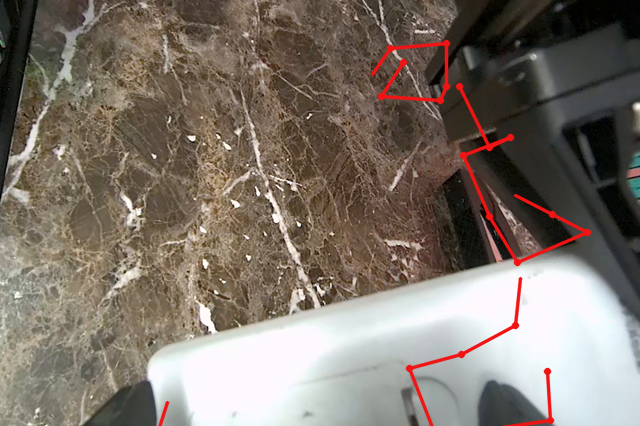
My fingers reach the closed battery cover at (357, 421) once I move 0.012 m to the right, 0.009 m down and 0.003 m forward.
